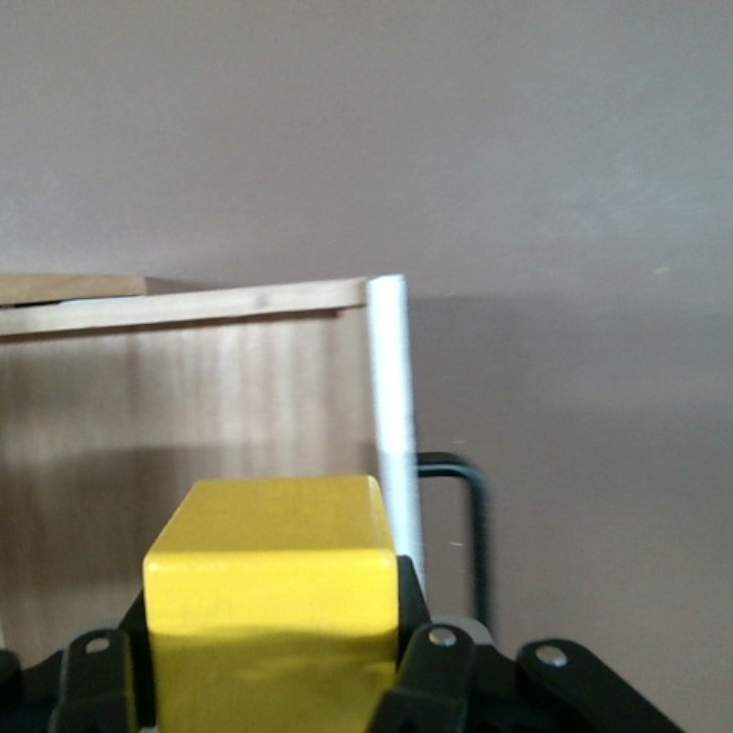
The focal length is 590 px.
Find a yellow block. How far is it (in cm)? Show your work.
Location: (275, 590)
Endpoints: (144, 603), (399, 603)
Span in the image = 399 - 144 = 255 px
Physical span ~ 5.1 cm
Distance = focal length * physical span / span in the image = 590 * 5.1 / 255 = 11.8 cm
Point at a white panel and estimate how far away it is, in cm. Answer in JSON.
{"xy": [388, 413], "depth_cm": 19.3}
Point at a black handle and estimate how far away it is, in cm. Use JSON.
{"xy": [475, 527], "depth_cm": 24.3}
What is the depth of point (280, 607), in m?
0.12
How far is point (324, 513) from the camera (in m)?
0.13
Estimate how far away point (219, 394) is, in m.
0.25
